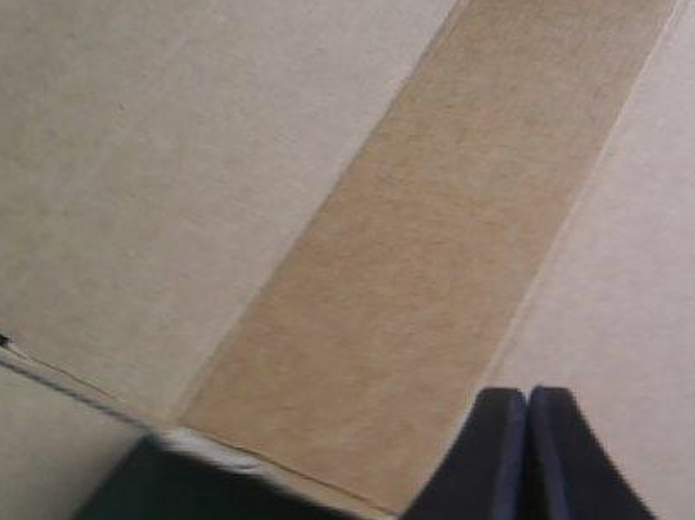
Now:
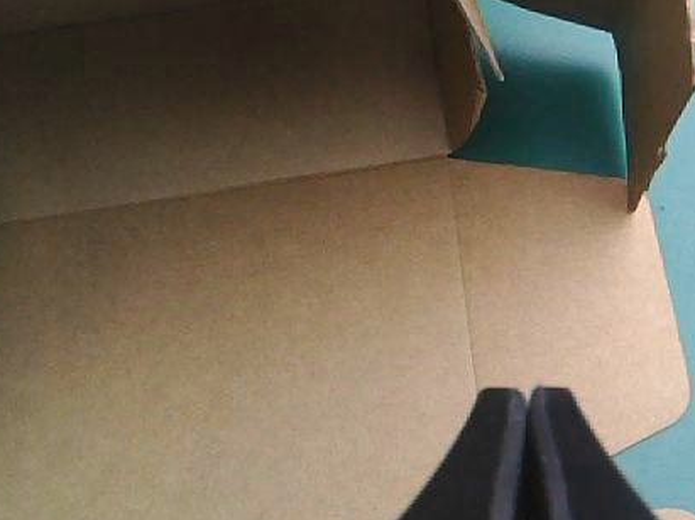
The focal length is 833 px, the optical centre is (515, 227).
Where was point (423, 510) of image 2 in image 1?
on the gripper
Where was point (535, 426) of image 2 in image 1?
on the gripper
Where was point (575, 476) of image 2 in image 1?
on the gripper
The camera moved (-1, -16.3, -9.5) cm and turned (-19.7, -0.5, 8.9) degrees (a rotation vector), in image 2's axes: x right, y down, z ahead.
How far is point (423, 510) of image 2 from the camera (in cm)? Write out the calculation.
Match in image 1: it moves with the camera, so can't triangulate
Depth ≈ 8.6 cm
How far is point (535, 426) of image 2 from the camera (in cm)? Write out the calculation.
Match in image 1: it moves with the camera, so can't triangulate
Depth ≈ 10.5 cm
